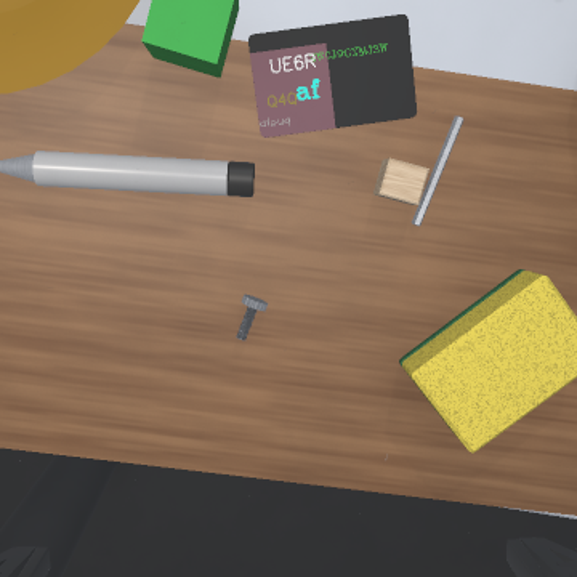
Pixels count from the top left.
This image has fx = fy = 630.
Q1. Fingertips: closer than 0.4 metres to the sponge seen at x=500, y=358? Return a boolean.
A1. True

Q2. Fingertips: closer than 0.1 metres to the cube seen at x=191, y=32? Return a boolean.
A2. False

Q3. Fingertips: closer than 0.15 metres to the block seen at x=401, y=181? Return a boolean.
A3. False

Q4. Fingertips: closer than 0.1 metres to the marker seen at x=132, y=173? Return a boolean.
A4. False

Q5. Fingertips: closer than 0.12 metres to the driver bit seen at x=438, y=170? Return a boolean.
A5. False

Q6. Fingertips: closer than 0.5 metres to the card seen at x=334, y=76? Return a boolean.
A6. True

